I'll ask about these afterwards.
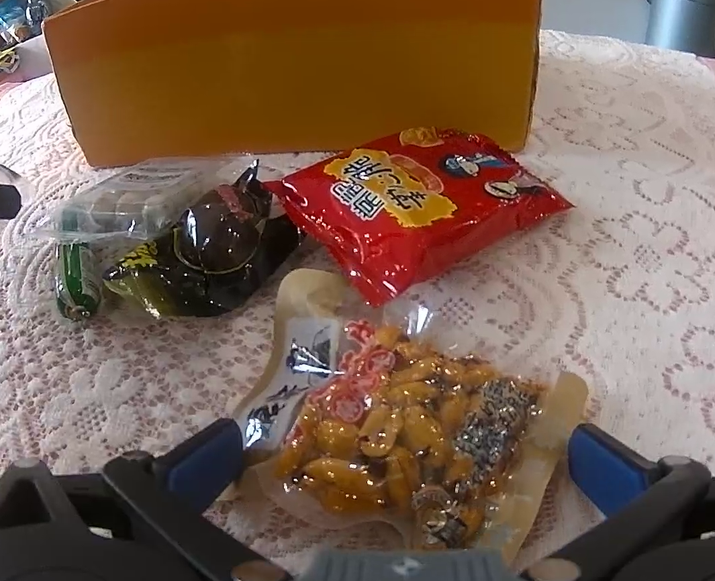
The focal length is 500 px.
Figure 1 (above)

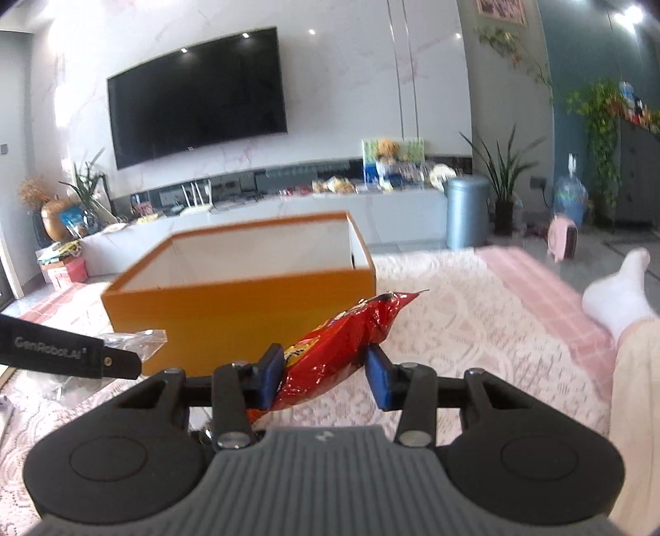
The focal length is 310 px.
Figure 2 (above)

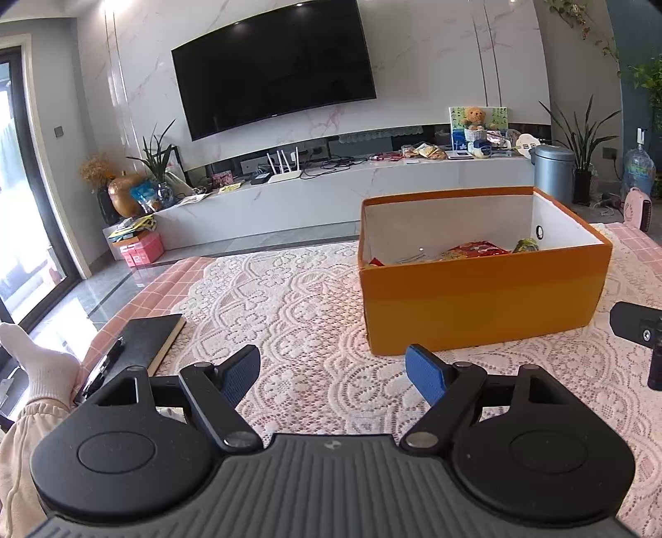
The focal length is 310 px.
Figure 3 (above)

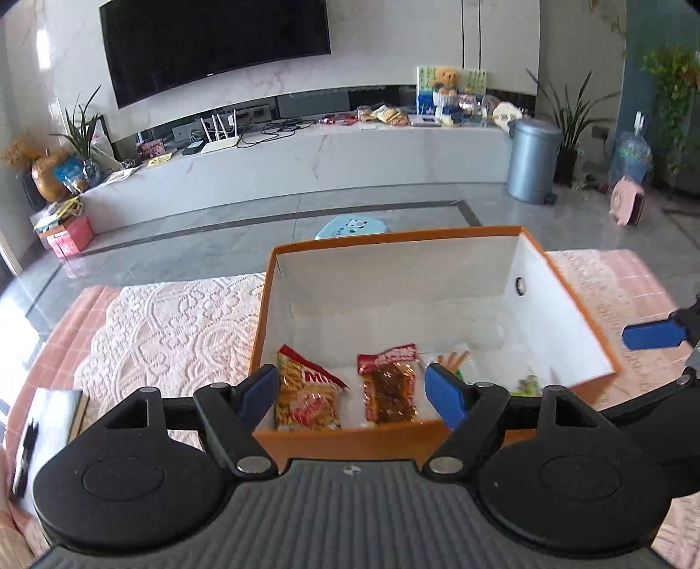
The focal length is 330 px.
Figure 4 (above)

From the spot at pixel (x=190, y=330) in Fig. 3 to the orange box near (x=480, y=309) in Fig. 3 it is 15.8 inches.
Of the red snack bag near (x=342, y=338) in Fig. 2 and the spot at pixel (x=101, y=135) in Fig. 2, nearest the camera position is the red snack bag near (x=342, y=338) in Fig. 2.
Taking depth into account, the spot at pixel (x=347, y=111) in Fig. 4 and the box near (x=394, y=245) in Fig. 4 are 60.5 inches apart.
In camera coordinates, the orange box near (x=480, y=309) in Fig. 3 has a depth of 11.3 inches.
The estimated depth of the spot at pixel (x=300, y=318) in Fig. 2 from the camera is 11.0 inches.
